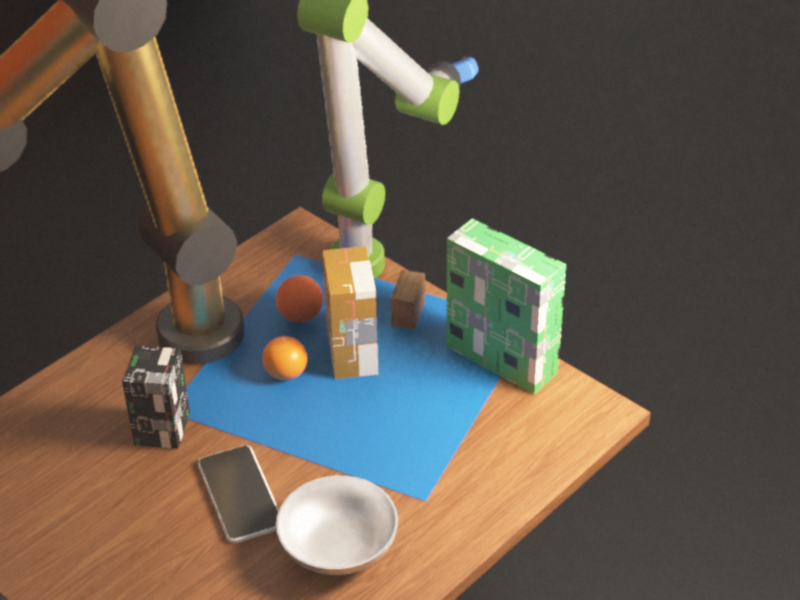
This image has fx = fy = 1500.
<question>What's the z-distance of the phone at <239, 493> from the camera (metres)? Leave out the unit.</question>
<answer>2.02</answer>
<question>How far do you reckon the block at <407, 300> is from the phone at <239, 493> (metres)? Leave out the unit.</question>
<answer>0.41</answer>
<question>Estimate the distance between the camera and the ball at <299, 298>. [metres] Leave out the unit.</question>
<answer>2.24</answer>
